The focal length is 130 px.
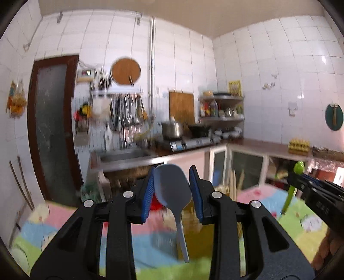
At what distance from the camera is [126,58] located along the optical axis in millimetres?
1339

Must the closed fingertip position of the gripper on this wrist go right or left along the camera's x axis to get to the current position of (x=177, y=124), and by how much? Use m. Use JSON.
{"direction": "right", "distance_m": 0.054}

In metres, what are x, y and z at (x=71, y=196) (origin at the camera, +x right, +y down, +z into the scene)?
(-1.226, 0.730, 1.155)

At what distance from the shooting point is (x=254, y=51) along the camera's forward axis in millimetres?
1499

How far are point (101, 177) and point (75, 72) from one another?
3.790 ft

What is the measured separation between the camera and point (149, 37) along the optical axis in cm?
146.1

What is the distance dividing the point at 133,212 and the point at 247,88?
2.251 m

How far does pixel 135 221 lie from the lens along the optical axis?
0.206 ft

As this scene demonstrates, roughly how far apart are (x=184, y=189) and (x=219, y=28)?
8.837 feet

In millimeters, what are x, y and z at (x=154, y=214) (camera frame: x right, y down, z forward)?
(-61, 262, 391)

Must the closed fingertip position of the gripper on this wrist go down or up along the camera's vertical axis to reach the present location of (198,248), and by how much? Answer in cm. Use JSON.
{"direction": "down", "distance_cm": 20.2}

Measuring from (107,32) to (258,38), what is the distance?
2.243 metres

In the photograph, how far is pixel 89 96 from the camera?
1195 mm

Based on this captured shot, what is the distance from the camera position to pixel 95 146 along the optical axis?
1.301 m

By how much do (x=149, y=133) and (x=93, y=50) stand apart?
1.273 m

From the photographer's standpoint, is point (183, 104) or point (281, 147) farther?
point (183, 104)

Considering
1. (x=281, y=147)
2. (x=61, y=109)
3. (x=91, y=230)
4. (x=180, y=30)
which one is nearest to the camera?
(x=91, y=230)

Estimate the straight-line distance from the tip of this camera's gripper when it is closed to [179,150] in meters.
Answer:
1.160

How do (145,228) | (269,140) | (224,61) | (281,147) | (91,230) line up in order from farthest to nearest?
(224,61) → (269,140) → (281,147) → (145,228) → (91,230)

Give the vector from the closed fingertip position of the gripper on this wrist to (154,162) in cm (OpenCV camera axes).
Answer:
(-14.4, 16.8, 91.9)

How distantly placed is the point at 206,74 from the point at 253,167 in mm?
1703

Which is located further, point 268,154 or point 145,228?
point 268,154

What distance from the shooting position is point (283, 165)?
1.197 m

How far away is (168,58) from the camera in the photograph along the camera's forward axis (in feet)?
5.481

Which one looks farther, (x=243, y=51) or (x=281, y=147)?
(x=243, y=51)

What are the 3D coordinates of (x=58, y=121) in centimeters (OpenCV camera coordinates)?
(-123.0, -16.4, 104.6)

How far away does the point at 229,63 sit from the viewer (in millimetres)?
1949
